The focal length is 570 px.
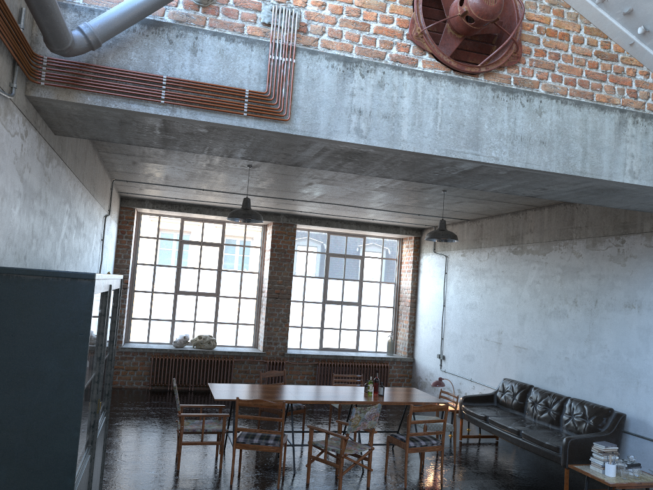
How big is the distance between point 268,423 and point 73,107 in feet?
22.4

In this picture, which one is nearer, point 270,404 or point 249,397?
point 270,404

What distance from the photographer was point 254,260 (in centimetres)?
1323

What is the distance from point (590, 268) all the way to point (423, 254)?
5444mm

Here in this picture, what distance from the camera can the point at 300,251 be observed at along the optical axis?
44.4ft

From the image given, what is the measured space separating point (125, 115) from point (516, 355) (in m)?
7.73

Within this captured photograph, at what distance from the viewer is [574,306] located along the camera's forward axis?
8314mm

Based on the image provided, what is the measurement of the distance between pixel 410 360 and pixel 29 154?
10683 millimetres

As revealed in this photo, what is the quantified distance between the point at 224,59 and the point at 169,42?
0.39 metres

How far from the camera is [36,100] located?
12.5ft

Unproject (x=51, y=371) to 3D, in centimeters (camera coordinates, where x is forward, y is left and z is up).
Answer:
(318, 154, -71)

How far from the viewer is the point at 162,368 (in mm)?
11576

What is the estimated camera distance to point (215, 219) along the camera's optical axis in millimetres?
12966

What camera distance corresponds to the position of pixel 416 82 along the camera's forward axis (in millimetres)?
4502

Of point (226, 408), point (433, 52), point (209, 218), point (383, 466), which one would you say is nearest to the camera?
point (433, 52)

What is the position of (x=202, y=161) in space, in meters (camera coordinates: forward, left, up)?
(7.66, 1.68, 1.13)

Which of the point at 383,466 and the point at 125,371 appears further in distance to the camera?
the point at 125,371

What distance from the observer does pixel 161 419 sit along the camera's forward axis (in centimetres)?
920

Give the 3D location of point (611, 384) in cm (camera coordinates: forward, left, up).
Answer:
(751, -379, -185)

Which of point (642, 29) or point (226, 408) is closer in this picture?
point (642, 29)

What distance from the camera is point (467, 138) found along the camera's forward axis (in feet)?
15.1

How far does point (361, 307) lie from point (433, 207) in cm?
444

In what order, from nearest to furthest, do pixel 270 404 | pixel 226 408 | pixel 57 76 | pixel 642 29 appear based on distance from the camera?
pixel 57 76
pixel 642 29
pixel 270 404
pixel 226 408
